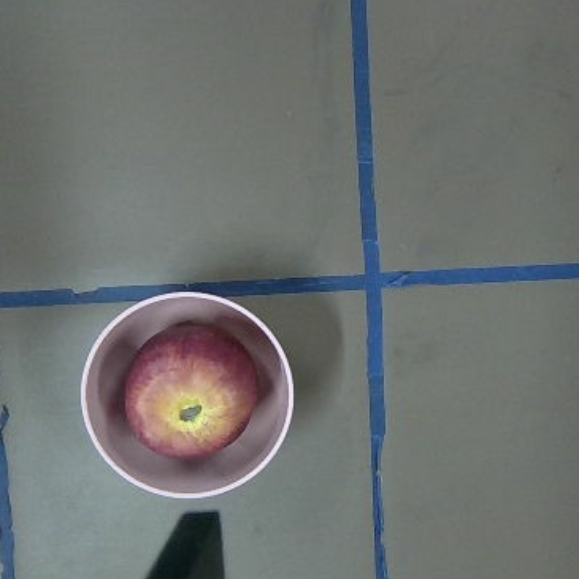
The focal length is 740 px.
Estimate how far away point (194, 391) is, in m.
0.41
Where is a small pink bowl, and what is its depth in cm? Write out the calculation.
Pixel: (170, 478)
Edges: (81, 394), (292, 394)
Span in the image = 292 − 81 = 211 px
Real span ≈ 12.1 cm
Distance from the camera = focal length × real span ÷ span in the image = 740 × 12.1 ÷ 211 = 42.4 cm
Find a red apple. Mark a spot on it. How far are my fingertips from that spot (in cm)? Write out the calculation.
Where the fingertips would meet: pixel (441, 524), depth ≈ 16.0 cm
Red apple: pixel (191, 379), depth ≈ 41.2 cm
Forward = object depth − fingertip depth = 41.2 − 16.0 = 25.2 cm
Right of the fingertips ≈ -12.1 cm
Down from the fingertips ≈ 1.0 cm
Distance = √(forward² + right² + down²) = √(25.2² + (-12.1)² + 1.0²) = 28.0 cm
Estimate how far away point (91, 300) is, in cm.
47.1
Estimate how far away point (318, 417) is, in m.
0.48
